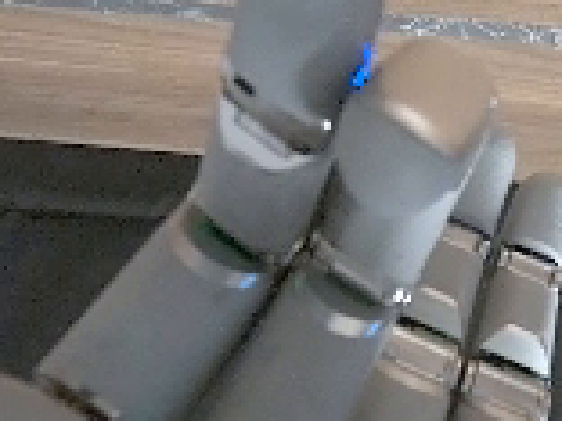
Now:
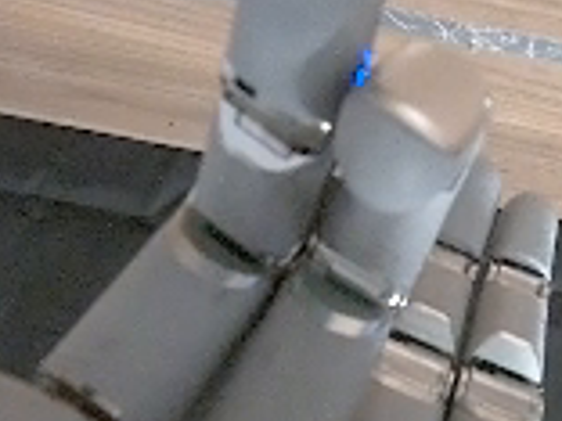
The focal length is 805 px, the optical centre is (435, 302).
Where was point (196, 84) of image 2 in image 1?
hidden
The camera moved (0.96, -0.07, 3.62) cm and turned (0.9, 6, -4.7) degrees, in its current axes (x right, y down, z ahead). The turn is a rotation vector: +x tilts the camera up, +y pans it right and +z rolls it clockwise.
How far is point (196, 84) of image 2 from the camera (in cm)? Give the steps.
In image 1: hidden, so can't triangulate
Depth ≈ 43.0 cm
